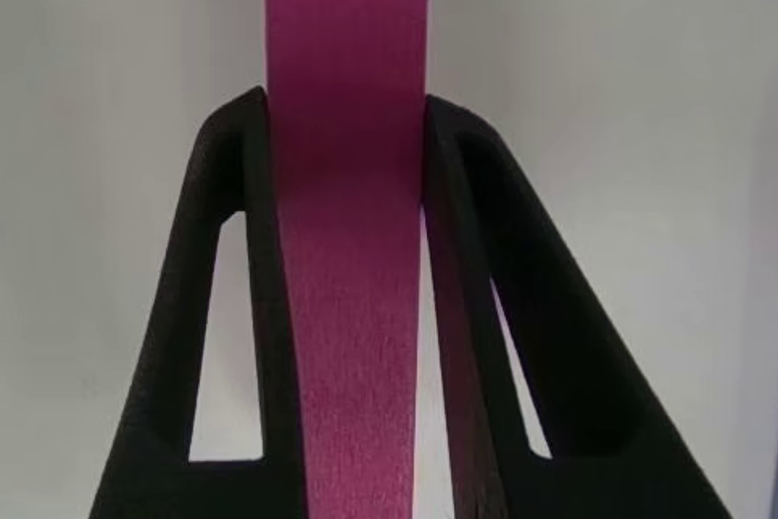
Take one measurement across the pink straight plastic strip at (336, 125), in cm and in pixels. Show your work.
True size ≈ 1.7 cm
Edge pixels: (273, 125), (422, 125)
Size in pixels = 422 − 273 = 149 px
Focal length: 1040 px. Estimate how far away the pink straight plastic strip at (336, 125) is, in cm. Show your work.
Depth = focal length × true size / size in pixels = 1040 × 1.7 / 149 = 11.9 cm
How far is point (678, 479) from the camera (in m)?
0.077
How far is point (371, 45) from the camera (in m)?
0.118
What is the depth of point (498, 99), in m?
0.174
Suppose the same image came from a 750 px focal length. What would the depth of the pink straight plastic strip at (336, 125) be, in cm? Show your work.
Depth = focal length × true size / size in pixels = 750 × 1.7 / 149 = 8.6 cm
